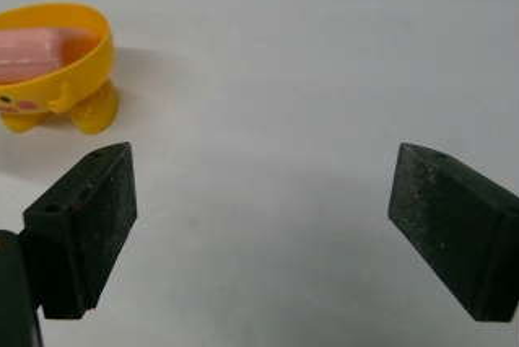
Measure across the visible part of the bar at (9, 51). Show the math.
Actual size ≈ 2.7 cm
Edge pixels: (8, 30), (11, 82)
Size in pixels = √((11 − 8)² + (82 − 30)²) = 52 px
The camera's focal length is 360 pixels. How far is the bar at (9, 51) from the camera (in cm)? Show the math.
Distance = focal length × actual size ÷ size in pixels = 360 × 2.7 ÷ 52 = 18.7 cm
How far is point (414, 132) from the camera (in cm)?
18.4
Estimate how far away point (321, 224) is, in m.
0.168
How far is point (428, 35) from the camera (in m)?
0.220
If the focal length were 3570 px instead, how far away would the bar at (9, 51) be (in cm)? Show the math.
Distance = focal length × actual size ÷ size in pixels = 3570 × 2.7 ÷ 52 = 185.4 cm
